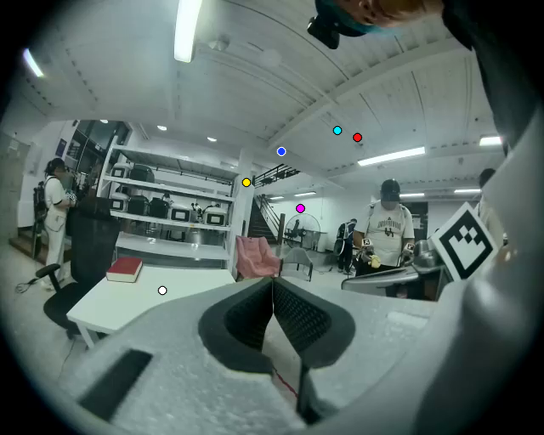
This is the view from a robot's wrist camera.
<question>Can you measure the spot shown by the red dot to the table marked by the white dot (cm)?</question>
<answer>319 cm</answer>
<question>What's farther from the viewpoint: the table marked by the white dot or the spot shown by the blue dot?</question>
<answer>The spot shown by the blue dot</answer>
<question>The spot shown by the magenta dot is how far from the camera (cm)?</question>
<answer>597 cm</answer>
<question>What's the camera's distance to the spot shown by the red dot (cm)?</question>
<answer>193 cm</answer>
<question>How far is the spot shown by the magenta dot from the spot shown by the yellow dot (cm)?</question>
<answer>404 cm</answer>
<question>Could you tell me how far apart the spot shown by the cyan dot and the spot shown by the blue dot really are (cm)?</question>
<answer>130 cm</answer>
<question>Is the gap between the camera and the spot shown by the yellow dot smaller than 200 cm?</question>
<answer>No</answer>
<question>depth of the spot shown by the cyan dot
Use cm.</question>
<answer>192 cm</answer>
